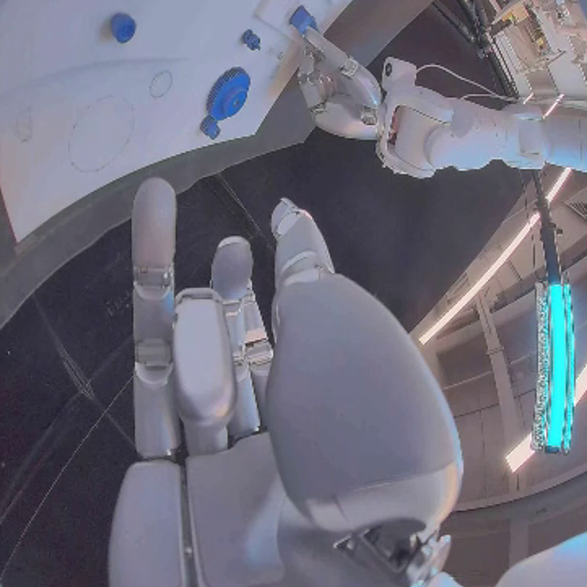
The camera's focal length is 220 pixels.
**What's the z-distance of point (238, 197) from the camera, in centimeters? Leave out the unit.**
82.7

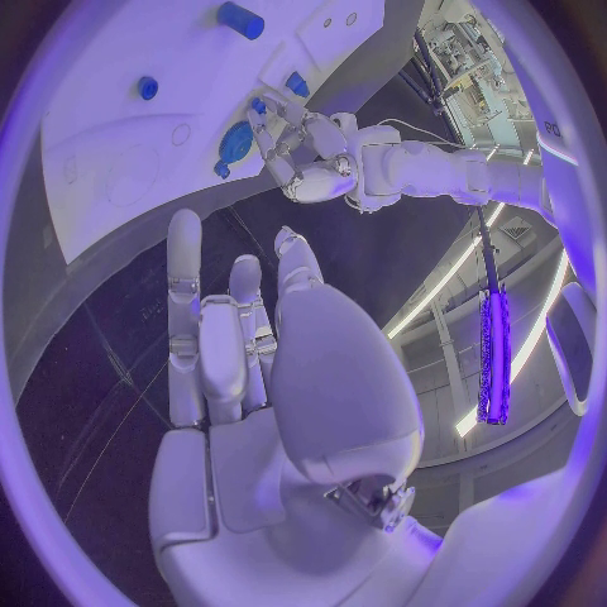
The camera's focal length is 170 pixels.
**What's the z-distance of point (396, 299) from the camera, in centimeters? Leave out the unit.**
105.9

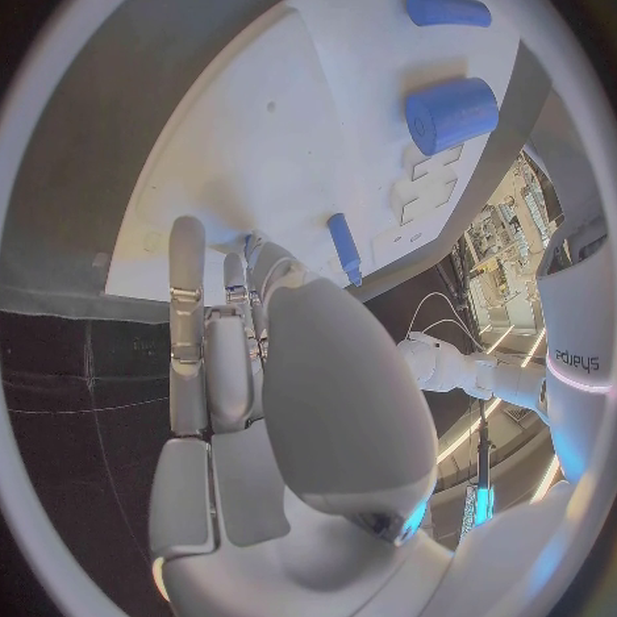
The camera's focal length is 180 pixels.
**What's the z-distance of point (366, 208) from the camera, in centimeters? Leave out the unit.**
16.5

